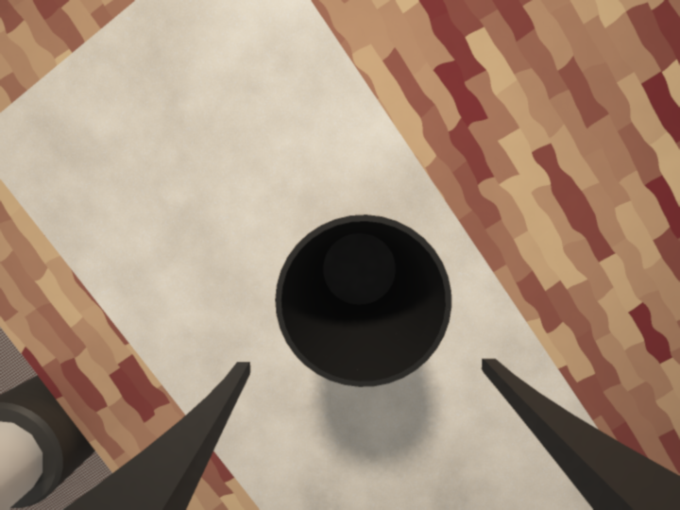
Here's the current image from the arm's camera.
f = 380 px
1. Compute the depth of the spot at pixel (445,449) in camera coordinates. Give it in centimeters. Return JSON.
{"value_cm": 30.3}
2. Compute the depth of the cup located at (363,300) in camera coordinates. Give it in centimeters. Return JSON.
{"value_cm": 28.6}
3. Compute the depth of the spot at pixel (216,303) in camera coordinates. Give it in centimeters. Return JSON.
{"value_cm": 29.4}
4. Compute the depth of the spot at pixel (304,131) in camera coordinates. Give it in centimeters. Return JSON.
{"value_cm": 27.6}
5. Compute the depth of the spot at pixel (554,220) in camera coordinates. Give it in centimeters. Return JSON.
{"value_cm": 27.9}
